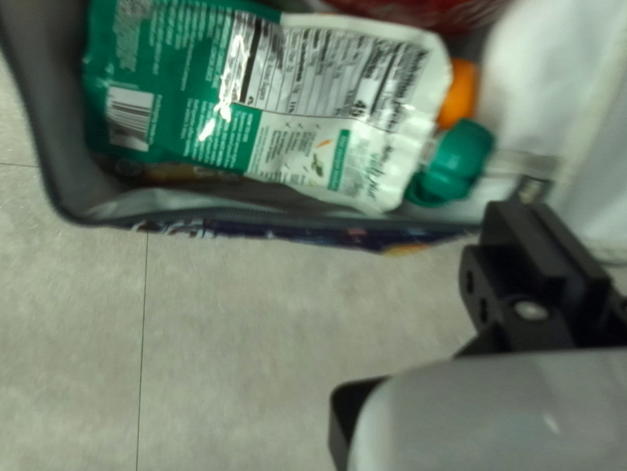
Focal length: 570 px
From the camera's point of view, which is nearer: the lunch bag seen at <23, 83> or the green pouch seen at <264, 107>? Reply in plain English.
Looks like the lunch bag.

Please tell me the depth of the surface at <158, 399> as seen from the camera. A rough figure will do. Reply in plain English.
The surface at <158, 399> sits about 37 cm away.

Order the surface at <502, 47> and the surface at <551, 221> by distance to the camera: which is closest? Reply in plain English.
The closer one is the surface at <551, 221>.

